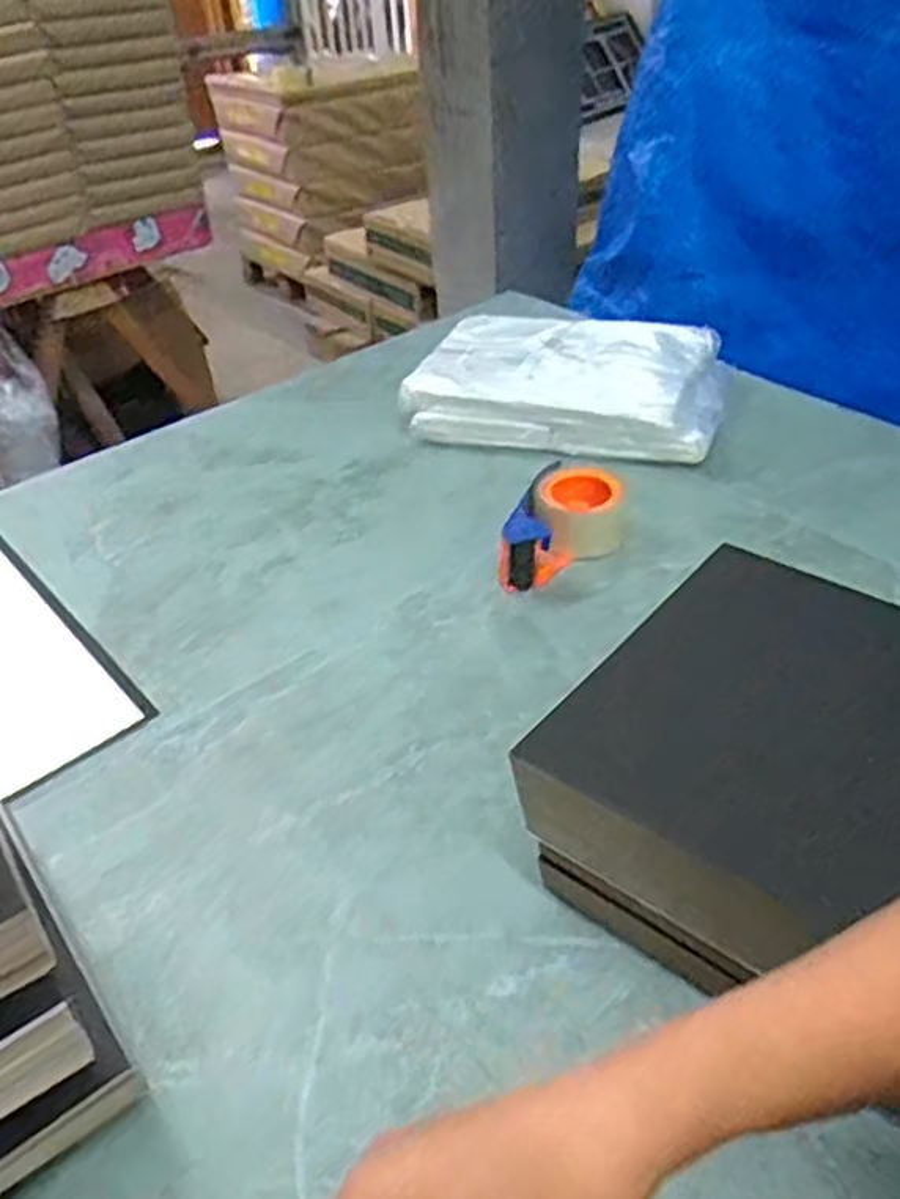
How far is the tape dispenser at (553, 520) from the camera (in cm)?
87.2
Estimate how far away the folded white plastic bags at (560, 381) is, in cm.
104.6
